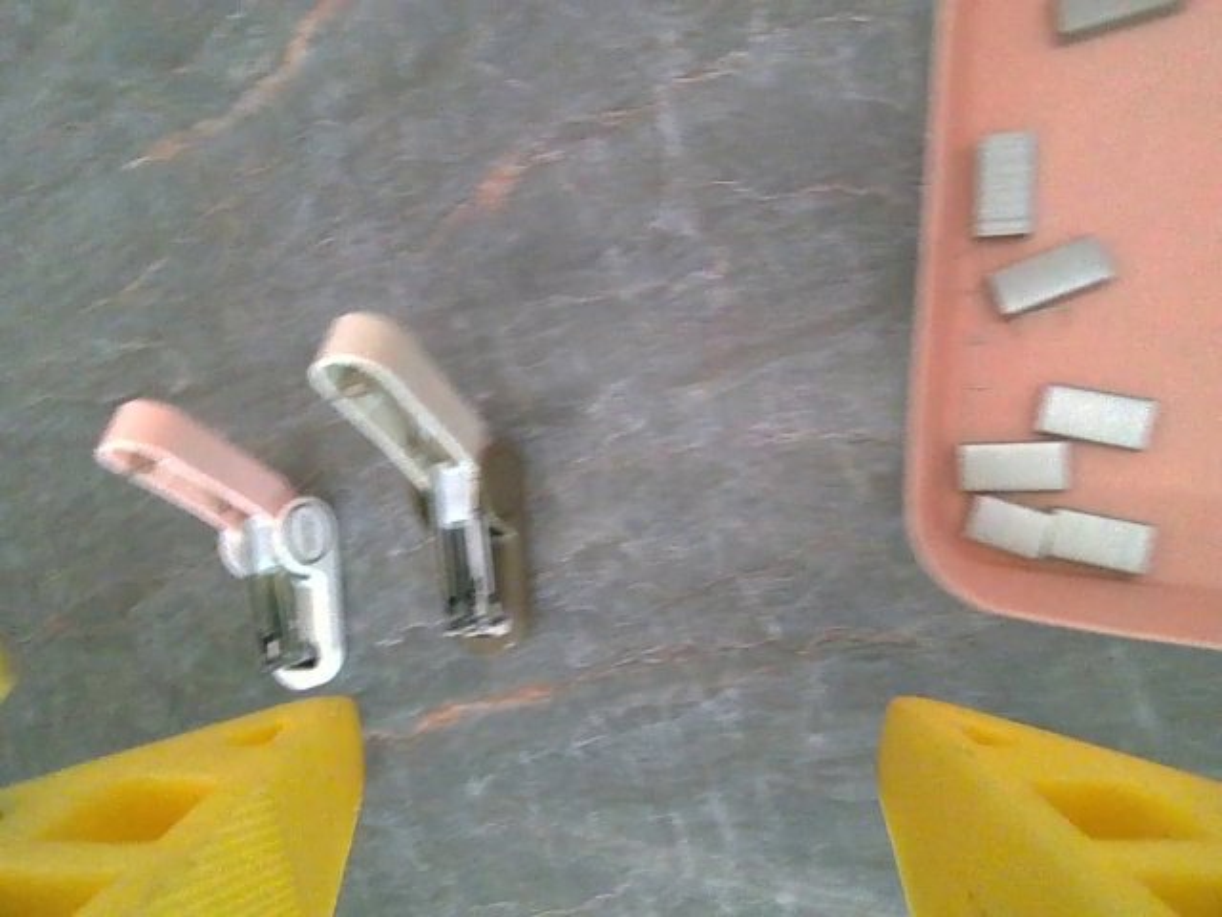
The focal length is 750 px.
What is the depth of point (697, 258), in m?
0.224
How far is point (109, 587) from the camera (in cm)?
30.9
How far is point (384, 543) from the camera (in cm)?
26.0
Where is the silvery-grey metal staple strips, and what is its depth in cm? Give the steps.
Location: (1051, 274)
Endpoints: (1041, 252), (1059, 298)
Size in the image = sqrt((1059 - 1041)^2 + (298 - 252)^2) = 49 px
Actual size ≈ 1.3 cm
Distance = focal length * actual size / size in the image = 750 * 1.3 / 49 = 19.9 cm
